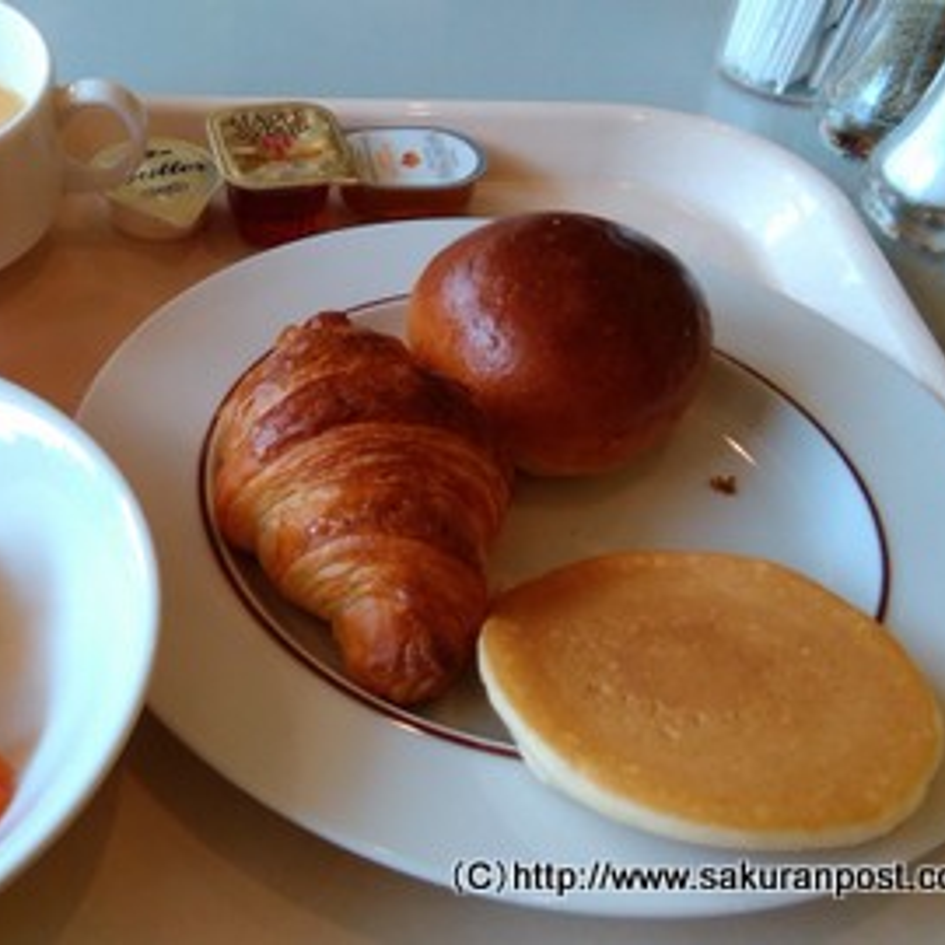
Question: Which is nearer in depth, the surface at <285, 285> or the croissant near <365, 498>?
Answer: the croissant near <365, 498>

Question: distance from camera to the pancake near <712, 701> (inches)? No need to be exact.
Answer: 16 inches

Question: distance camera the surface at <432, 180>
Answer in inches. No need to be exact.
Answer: 23 inches

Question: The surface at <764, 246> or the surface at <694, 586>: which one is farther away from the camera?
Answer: the surface at <764, 246>

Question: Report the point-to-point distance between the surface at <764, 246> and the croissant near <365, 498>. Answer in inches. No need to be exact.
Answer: 9 inches

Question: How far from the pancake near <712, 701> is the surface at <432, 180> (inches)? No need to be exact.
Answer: 9 inches

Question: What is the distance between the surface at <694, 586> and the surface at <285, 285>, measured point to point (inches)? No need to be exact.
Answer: 6 inches

